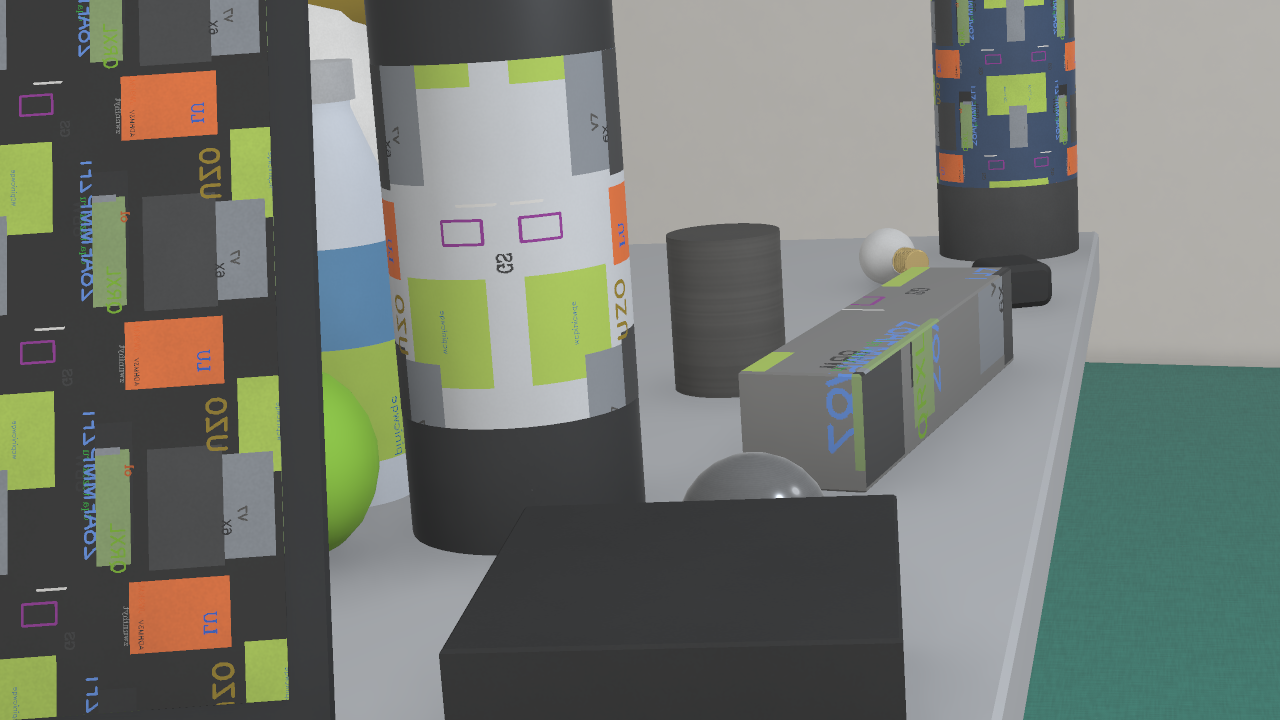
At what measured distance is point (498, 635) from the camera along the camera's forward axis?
426 millimetres

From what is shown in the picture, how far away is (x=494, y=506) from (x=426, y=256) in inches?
3.11

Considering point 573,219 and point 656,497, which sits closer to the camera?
point 573,219

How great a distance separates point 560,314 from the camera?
60.9 cm

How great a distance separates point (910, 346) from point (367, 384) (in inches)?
7.38

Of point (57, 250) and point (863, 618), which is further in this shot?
point (57, 250)

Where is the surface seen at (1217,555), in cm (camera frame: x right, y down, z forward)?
(82.2, 27.8, 287.8)

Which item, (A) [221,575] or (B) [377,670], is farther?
(B) [377,670]

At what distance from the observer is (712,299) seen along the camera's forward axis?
80.3cm

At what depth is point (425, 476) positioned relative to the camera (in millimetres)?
630

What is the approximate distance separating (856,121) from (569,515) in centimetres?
381.1

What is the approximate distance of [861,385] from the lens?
0.654 meters

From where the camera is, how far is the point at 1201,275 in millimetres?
4019

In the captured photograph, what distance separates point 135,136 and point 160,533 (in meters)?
0.096

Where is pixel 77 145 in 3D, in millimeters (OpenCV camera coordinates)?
(-134, -51, 483)

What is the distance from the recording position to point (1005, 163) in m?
1.071

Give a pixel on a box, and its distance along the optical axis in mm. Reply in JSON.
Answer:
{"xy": [879, 374], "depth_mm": 671}

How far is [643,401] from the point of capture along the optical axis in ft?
2.671
